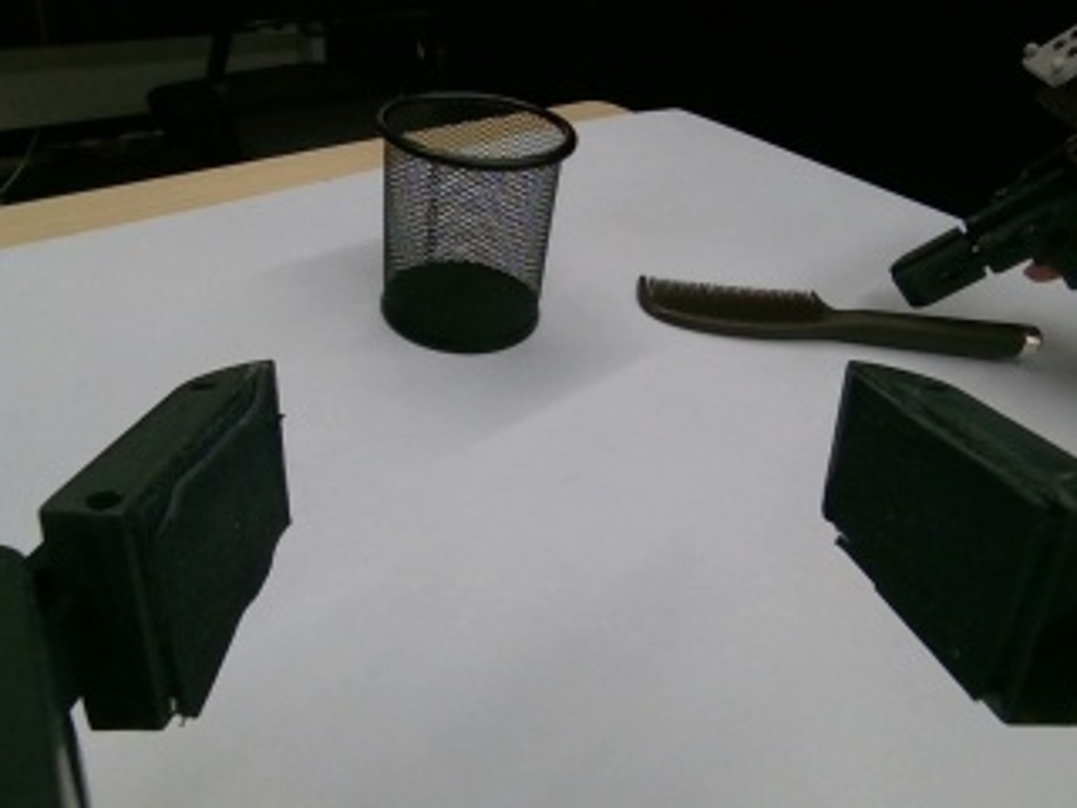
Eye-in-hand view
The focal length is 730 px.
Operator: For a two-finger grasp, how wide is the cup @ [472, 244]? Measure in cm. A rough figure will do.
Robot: Just about 8 cm.
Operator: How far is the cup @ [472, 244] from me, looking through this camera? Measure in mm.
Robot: Its depth is about 324 mm.
